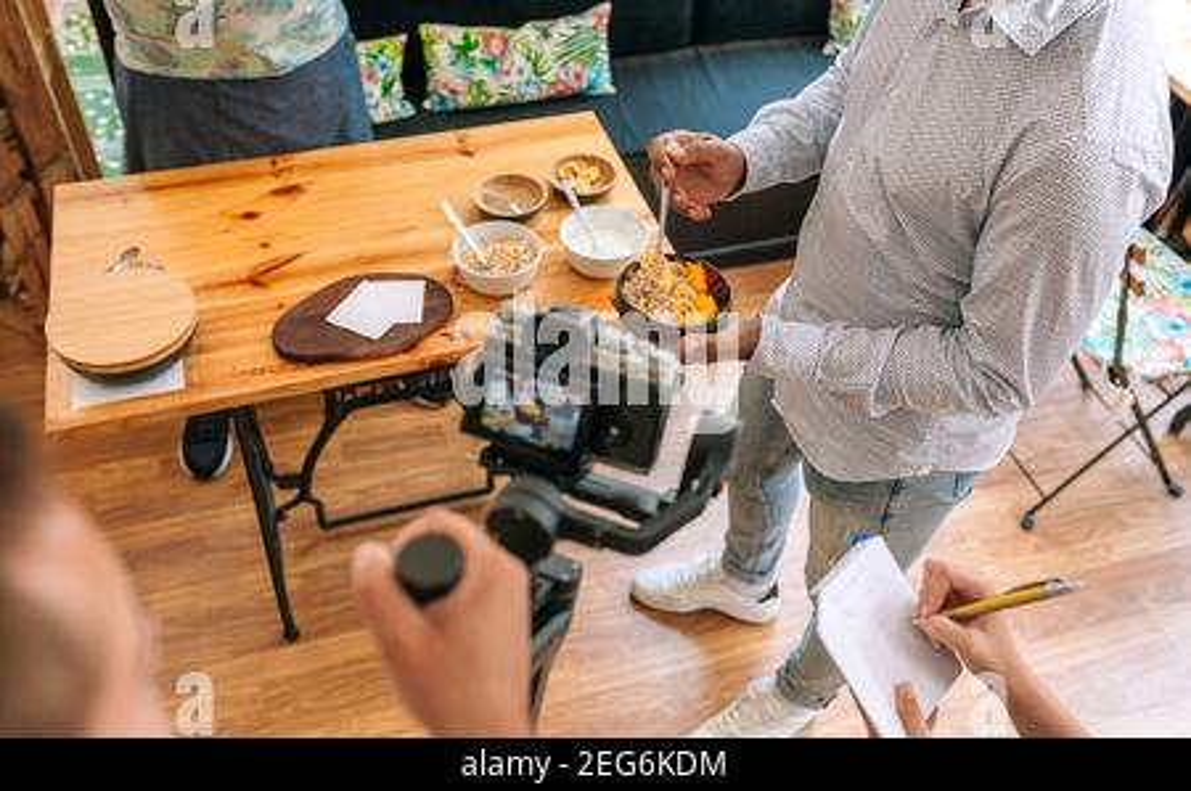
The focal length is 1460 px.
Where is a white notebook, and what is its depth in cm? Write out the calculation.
Pixel: (880, 636)
Endpoints: (848, 551), (903, 734)
Apparent size = √((903 − 848)² + (734 − 551)²) = 191 px
True size ≈ 20.3 cm
Distance = focal length × true size ÷ apparent size = 1460 × 20.3 ÷ 191 = 155.2 cm
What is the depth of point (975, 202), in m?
1.479
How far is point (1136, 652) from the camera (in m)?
2.349
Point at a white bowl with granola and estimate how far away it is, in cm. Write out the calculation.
Pixel: (498, 257)
Endpoints: (456, 265), (541, 249)
Apparent size = √((541 − 456)² + (265 − 249)²) = 86 px
True size ≈ 11.3 cm
Distance = focal length × true size ÷ apparent size = 1460 × 11.3 ÷ 86 = 191.8 cm
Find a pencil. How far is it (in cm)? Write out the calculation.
Pixel: (1012, 599)
Endpoints: (940, 615), (1075, 583)
Apparent size = √((1075 − 940)² + (615 − 583)²) = 139 px
True size ≈ 13.5 cm
Distance = focal length × true size ÷ apparent size = 1460 × 13.5 ÷ 139 = 141.8 cm
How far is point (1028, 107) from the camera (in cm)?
141.3
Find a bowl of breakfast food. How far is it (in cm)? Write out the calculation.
Pixel: (673, 292)
Endpoints: (617, 281), (731, 305)
Apparent size = √((731 − 617)² + (305 − 281)²) = 116 px
True size ≈ 14.3 cm
Distance = focal length × true size ÷ apparent size = 1460 × 14.3 ÷ 116 = 180.0 cm
